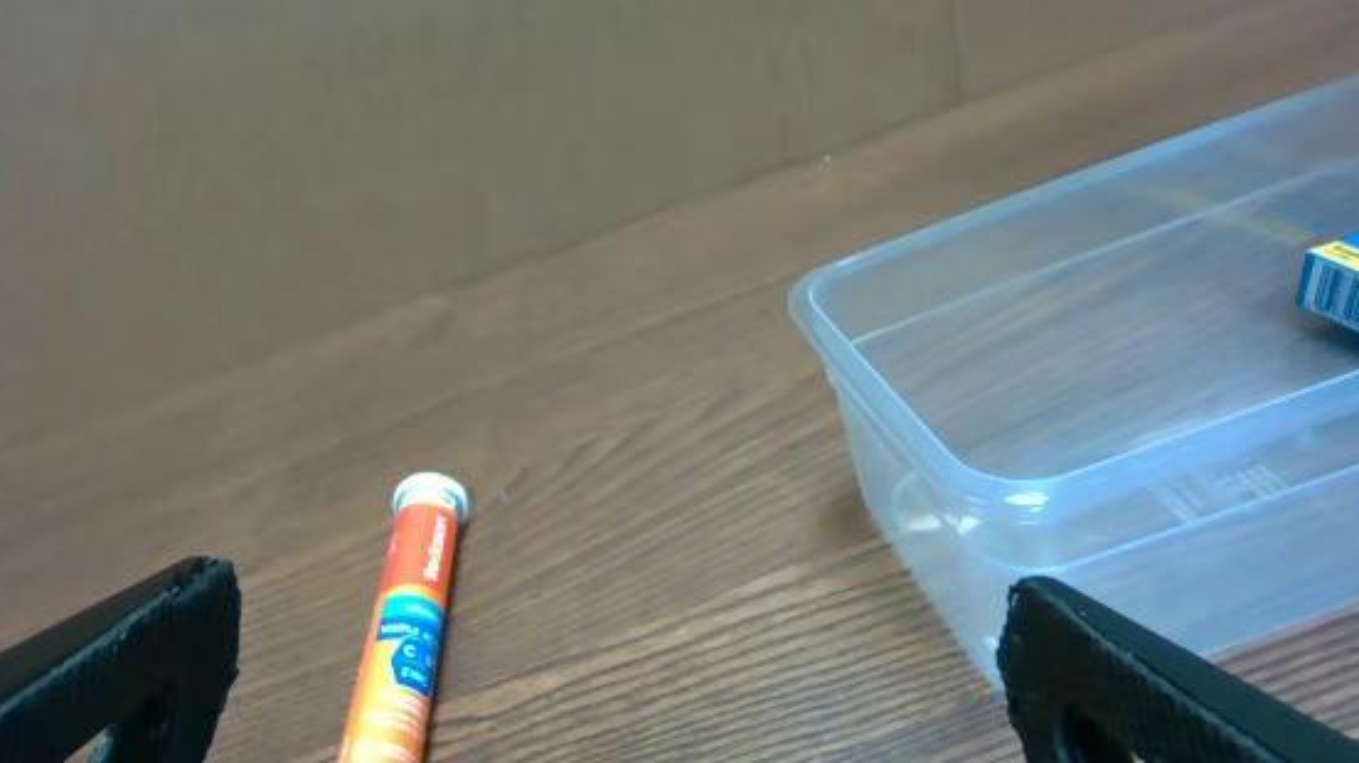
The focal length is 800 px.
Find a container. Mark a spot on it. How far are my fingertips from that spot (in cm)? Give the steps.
Where the fingertips would meet: at (611, 606), depth ≈ 9.5 cm
Container: at (1126, 427), depth ≈ 31.3 cm
Ahead = object depth − fingertip depth = 31.3 − 9.5 = 21.8 cm
Right of the fingertips ≈ 20.1 cm
Down from the fingertips ≈ 0.7 cm
Distance = √(ahead² + right² + down²) = √(21.8² + 20.1² + 0.7²) = 29.7 cm
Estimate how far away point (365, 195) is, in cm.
57.9
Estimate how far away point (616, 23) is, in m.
0.56
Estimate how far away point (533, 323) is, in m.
0.53
